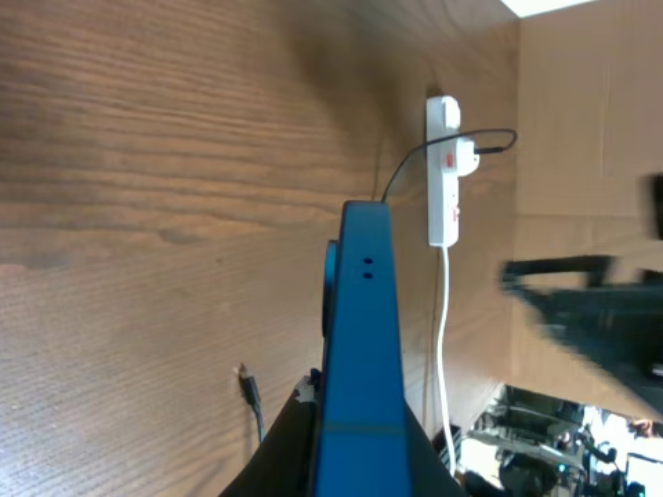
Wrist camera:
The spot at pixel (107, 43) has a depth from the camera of 27.3 centimeters.
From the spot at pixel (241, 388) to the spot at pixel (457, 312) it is 46.4 centimeters.
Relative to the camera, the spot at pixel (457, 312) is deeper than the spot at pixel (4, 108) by 50.5 centimeters.
